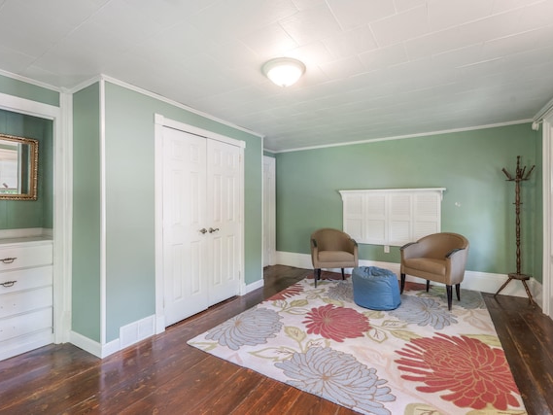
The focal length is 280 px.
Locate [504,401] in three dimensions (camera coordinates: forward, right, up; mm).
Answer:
(1758, 1445, -1231)

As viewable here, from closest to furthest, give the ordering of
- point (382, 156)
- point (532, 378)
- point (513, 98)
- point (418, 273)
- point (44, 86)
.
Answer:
point (532, 378)
point (44, 86)
point (513, 98)
point (418, 273)
point (382, 156)

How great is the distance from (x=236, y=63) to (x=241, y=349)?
2.37 m

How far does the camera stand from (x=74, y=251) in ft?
8.35

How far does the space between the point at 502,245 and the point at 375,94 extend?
292 cm

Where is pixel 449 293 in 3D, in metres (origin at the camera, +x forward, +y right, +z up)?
(3.20, 1.99, -1.00)

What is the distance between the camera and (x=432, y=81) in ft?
8.10

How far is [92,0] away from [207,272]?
271cm

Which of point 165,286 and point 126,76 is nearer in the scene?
point 126,76

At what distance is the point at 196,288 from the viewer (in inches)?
128

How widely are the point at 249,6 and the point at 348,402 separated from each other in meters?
2.44

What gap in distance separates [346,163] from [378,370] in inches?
137

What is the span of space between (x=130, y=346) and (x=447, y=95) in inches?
153

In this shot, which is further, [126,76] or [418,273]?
[418,273]

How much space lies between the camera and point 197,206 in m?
3.27

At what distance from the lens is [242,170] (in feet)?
12.9

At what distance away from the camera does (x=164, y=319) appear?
9.33ft

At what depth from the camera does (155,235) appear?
275 centimetres

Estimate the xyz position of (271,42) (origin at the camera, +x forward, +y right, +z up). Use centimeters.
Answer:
(186, -3, 111)

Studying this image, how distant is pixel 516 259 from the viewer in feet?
12.1

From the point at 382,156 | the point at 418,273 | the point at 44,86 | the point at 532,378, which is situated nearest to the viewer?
the point at 532,378

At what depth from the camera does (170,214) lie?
9.63ft
